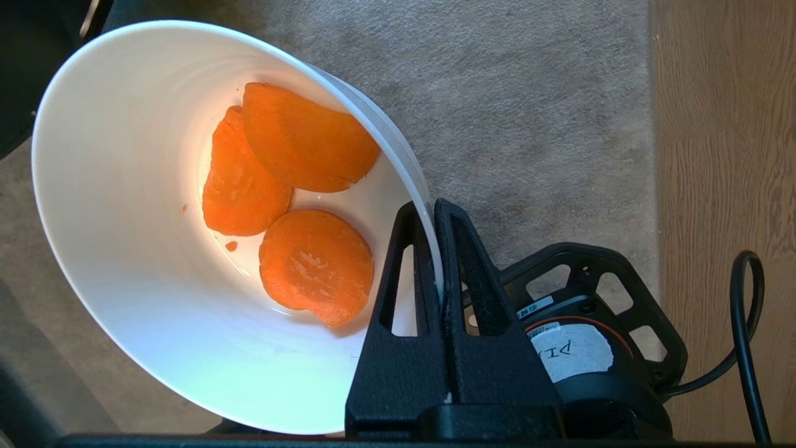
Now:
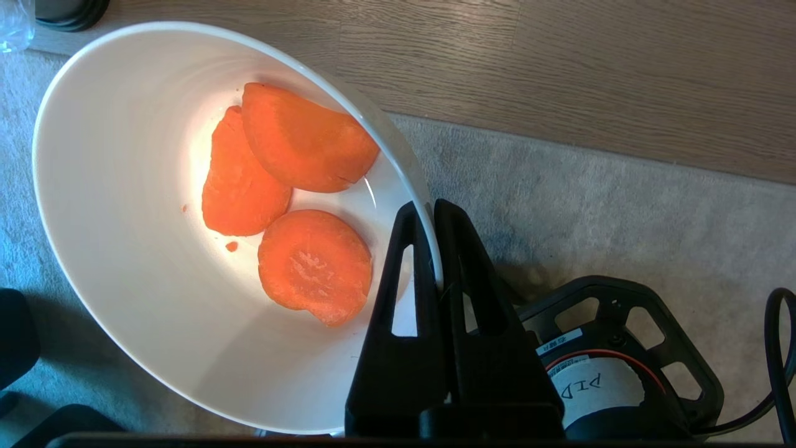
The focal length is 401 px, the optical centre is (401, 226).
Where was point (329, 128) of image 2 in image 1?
moved
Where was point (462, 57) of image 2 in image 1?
[606, 32]
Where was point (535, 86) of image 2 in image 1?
[657, 91]
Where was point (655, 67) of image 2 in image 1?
[766, 117]
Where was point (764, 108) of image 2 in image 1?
out of view
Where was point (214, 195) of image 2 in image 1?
moved
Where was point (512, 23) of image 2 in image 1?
[669, 19]
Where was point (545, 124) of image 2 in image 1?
[646, 131]
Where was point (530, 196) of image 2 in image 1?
[599, 194]
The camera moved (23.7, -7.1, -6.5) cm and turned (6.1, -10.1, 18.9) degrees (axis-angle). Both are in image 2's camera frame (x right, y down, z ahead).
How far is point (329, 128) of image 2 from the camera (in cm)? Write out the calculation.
In image 1: it moved, so can't triangulate
Estimated depth ≈ 12.1 cm
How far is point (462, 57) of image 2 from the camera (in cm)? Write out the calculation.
In image 1: (606, 32)
Lens distortion: small
Corrected for the turn = (606, 32) rotated by (-6.1, 10.1, -18.9) degrees = (615, -2)
Disparity in x = 615 − 462 = 153 px
Pixels from centre = 615 − 401 = 214 px
Depth = (focal length × move right − pixels from centre × move ahead) ÷ disparity = (401 × 23.7 − 214 × (-6.5)) ÷ 153 = (9503.7 − (-1391)) ÷ 153 = 10894.7 ÷ 153 = 71.2 cm
